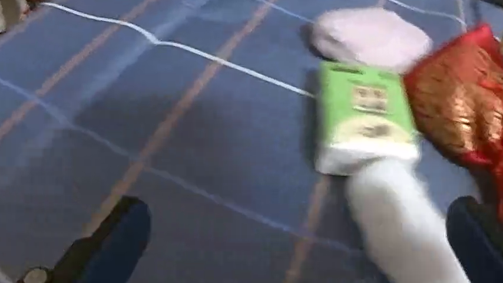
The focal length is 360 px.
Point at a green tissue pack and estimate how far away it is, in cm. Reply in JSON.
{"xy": [365, 118], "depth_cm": 18.3}
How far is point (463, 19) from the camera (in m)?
0.357
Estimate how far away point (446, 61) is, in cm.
20.7
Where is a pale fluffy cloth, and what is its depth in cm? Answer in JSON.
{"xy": [401, 225], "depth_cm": 14.2}
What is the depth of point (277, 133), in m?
0.202
